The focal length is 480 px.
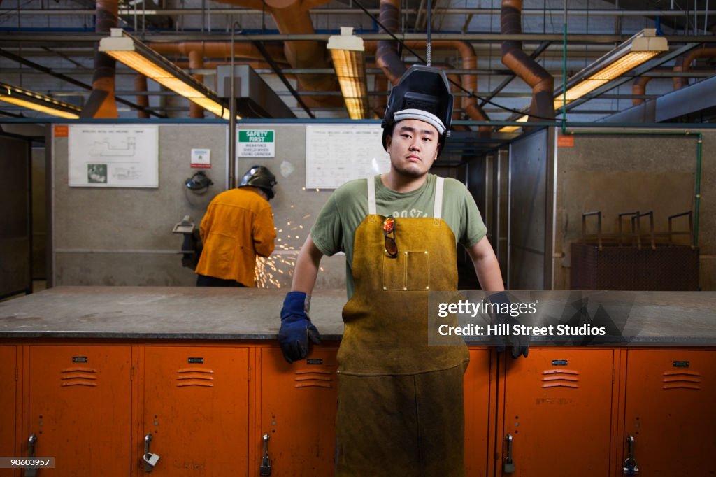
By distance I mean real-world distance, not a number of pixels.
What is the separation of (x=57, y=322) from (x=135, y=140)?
8.53 feet

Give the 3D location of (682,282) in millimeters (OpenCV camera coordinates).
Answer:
(2552, 344, 3789)

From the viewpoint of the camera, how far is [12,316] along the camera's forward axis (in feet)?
7.25

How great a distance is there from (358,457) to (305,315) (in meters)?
0.56

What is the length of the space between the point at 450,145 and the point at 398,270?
550 cm

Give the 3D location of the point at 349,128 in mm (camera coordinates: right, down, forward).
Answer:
(-77, -966, 4223)

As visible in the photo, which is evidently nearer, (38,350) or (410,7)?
(38,350)

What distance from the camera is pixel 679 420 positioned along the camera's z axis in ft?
6.66

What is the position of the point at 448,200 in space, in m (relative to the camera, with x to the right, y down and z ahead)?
(0.32, -0.13, 1.70)

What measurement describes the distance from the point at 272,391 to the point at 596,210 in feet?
11.9

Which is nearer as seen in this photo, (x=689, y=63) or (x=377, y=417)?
(x=377, y=417)

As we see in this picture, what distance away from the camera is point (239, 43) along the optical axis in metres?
6.96

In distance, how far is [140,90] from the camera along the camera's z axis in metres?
8.80

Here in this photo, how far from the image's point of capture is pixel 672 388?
2.02 meters

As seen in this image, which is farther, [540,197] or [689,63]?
[689,63]

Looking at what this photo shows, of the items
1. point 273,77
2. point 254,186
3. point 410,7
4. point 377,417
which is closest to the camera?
point 377,417

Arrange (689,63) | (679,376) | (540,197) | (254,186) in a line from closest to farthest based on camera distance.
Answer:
(679,376), (254,186), (540,197), (689,63)

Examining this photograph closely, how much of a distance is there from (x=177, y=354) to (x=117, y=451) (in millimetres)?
495

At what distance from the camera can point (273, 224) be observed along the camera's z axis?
4.09 meters

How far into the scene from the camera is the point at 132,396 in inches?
80.6

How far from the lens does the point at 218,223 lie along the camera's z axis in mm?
3602

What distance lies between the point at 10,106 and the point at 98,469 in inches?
371

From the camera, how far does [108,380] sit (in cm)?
204
